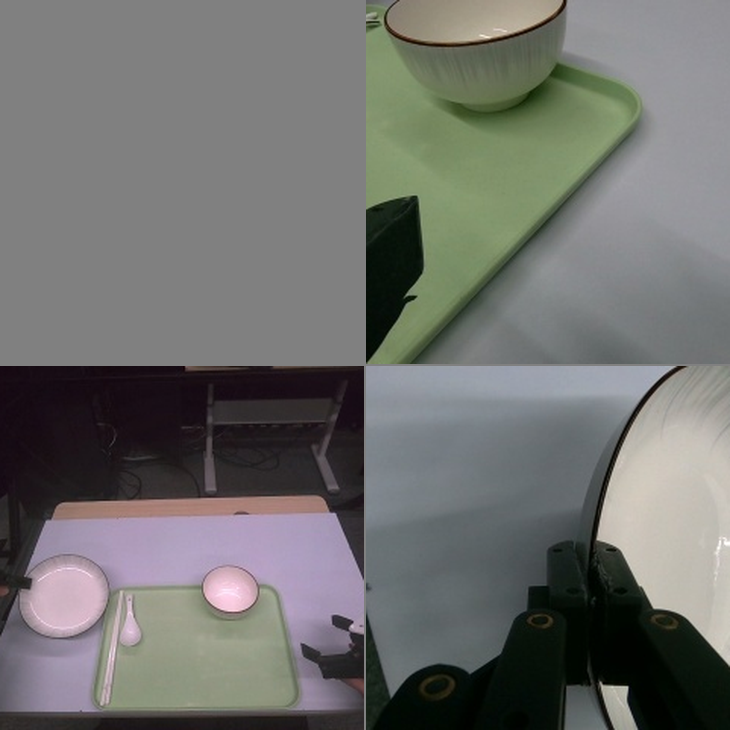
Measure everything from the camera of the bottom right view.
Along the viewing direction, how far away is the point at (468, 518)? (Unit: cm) The camera is 17.6 cm from the point at (468, 518).
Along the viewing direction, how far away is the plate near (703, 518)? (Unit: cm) The camera is 19.5 cm from the plate near (703, 518).
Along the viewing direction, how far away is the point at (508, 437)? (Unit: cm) The camera is 19.4 cm from the point at (508, 437).
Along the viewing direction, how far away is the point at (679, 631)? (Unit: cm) The camera is 6.8 cm from the point at (679, 631).
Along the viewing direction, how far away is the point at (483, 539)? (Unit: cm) The camera is 17.7 cm from the point at (483, 539).
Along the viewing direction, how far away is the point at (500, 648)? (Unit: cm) The camera is 17.0 cm from the point at (500, 648).
